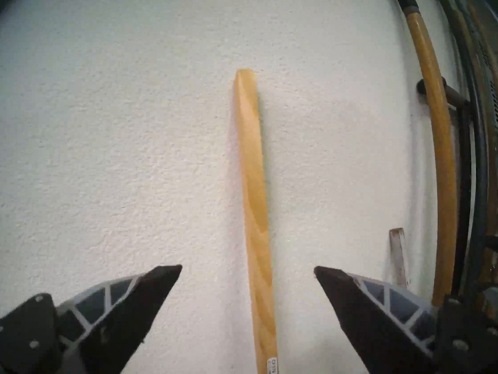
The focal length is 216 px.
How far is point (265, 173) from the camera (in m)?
0.262
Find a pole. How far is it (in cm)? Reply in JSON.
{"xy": [253, 184], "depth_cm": 21.3}
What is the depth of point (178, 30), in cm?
20.0
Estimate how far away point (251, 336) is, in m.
0.286
